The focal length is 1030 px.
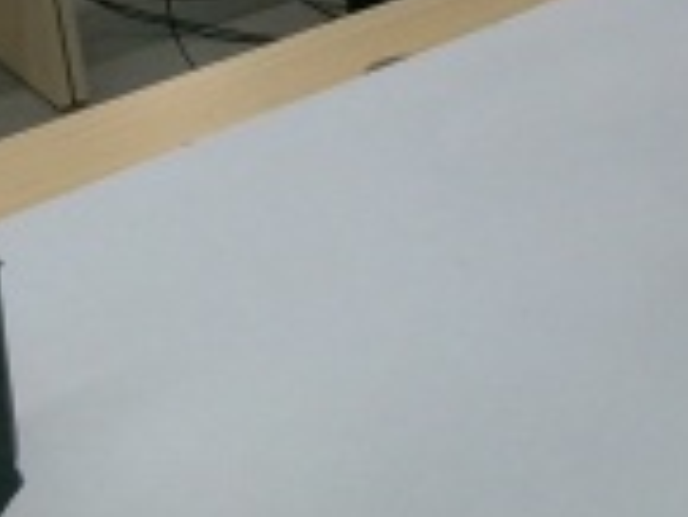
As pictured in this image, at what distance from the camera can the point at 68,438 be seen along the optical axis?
323 mm

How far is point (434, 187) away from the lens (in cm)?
43.8

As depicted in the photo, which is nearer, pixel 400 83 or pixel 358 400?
pixel 358 400

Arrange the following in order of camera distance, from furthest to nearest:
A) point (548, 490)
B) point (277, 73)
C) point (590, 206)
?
point (277, 73)
point (590, 206)
point (548, 490)

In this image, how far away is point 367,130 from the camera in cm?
47.5

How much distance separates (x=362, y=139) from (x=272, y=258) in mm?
97

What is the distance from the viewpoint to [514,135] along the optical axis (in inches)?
18.49

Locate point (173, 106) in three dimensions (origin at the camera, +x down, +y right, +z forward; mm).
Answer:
(-81, -90, 542)

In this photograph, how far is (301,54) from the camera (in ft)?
1.939

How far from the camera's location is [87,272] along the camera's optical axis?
393 millimetres

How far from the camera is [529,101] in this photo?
493 millimetres

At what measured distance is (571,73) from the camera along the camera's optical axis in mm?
516

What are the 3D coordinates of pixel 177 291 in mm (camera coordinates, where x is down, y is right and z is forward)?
(12, -61, 383)

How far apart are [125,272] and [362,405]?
115mm

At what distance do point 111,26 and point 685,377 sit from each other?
76.39 inches

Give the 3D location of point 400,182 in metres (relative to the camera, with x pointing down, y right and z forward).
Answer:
(-0.033, 0.024, 0.440)

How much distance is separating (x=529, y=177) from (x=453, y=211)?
0.138ft

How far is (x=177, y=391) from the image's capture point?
34.0cm

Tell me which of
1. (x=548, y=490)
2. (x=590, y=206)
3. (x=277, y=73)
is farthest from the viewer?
(x=277, y=73)

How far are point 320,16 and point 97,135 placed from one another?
64.82 inches

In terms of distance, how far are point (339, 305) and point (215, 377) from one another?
0.182 feet

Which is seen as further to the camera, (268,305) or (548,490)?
(268,305)
